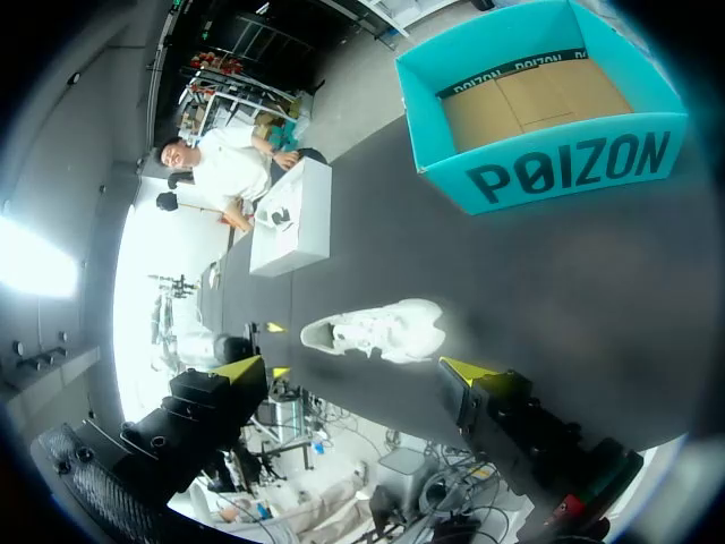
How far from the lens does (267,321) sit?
91.4cm

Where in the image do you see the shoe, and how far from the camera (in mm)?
(380, 331), 365 mm

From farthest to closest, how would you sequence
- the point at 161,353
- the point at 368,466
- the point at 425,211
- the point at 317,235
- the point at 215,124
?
the point at 215,124
the point at 368,466
the point at 161,353
the point at 317,235
the point at 425,211

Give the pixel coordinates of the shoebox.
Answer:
(566, 170)

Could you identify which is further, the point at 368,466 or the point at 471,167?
the point at 368,466

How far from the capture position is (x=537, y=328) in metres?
0.257

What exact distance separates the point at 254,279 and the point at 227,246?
4365 mm

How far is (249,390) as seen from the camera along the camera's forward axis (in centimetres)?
8.7

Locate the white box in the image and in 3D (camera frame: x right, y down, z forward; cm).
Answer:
(288, 222), at (-23.4, -18.2, 80.7)

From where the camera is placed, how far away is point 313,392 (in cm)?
63.4

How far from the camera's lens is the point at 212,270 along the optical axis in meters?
2.095

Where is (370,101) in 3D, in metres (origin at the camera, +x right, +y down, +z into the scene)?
(0.153, -1.645, 1.843)

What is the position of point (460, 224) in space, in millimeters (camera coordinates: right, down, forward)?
(177, -83, 369)

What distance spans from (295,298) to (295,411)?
5.301ft

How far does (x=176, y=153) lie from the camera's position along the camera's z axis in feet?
3.105

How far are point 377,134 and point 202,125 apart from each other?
3545 millimetres

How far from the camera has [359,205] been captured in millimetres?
568

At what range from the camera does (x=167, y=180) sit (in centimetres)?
368.9

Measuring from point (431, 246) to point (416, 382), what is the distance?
248 millimetres

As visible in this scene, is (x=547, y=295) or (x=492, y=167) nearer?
(x=492, y=167)
